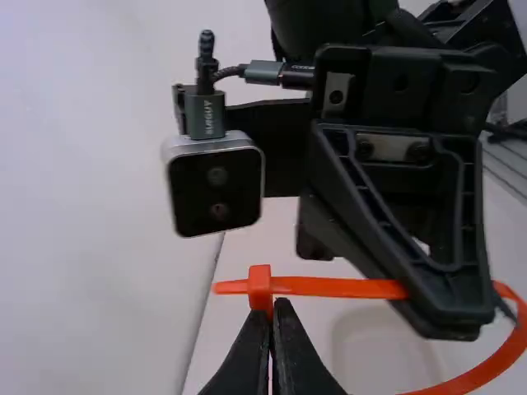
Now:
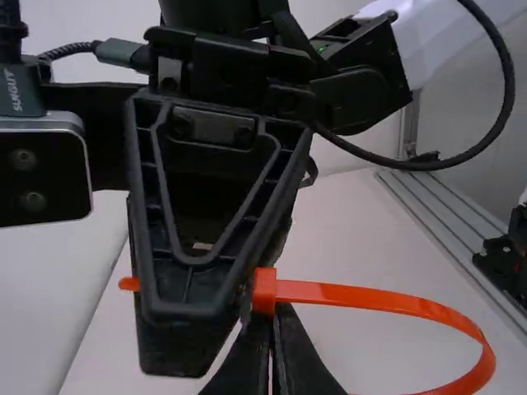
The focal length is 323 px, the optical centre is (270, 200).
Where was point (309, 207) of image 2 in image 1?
hidden
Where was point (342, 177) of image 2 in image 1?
hidden
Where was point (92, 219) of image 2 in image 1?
hidden
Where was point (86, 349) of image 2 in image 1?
[206, 328]
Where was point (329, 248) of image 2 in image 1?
hidden
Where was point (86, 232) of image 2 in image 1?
hidden
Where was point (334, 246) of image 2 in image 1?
hidden
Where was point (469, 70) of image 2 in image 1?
out of view
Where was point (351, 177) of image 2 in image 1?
hidden
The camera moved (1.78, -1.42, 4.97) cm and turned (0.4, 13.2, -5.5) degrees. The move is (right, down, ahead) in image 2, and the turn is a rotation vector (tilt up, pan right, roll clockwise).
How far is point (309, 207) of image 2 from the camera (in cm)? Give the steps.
In image 1: hidden, so can't triangulate
Depth ~ 80.9 cm
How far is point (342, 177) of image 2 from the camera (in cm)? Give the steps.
In image 1: hidden, so can't triangulate
Depth ~ 92.0 cm
